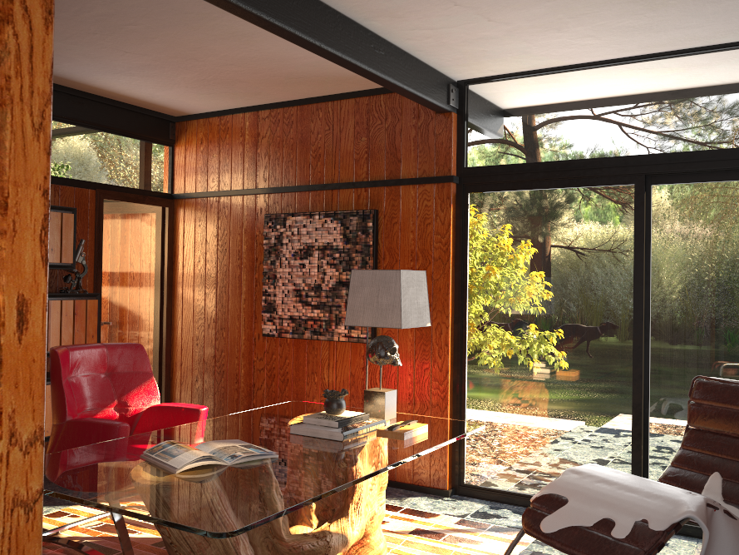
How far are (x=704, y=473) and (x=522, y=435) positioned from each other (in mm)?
1222

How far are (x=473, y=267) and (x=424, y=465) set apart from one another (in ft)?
4.18

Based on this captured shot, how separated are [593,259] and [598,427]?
0.94 metres

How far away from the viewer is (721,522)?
9.01ft

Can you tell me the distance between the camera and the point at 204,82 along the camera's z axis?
4736 mm

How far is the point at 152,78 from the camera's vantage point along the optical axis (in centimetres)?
465

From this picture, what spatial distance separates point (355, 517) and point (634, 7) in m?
2.62

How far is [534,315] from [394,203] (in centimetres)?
114

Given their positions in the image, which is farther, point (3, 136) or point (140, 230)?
point (140, 230)

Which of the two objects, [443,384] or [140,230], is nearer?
[443,384]

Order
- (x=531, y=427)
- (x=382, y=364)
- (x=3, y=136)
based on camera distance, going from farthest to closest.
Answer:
(x=531, y=427), (x=382, y=364), (x=3, y=136)

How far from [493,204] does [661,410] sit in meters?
1.51

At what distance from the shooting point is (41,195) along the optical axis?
89 centimetres

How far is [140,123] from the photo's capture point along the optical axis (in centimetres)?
545

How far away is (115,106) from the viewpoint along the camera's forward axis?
206 inches

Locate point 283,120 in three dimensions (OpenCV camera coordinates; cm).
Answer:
(-61, -112, 522)

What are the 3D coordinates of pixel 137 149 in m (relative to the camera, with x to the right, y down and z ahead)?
(-1.73, -0.96, 5.46)

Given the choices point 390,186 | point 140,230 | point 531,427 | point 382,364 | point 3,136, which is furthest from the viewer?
point 140,230

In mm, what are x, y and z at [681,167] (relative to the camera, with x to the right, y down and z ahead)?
(1660, -585, 3963)

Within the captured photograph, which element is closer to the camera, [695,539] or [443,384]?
[695,539]

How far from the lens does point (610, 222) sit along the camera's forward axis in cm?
416

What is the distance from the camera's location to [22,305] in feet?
2.84

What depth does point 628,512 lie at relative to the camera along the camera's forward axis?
2711 mm
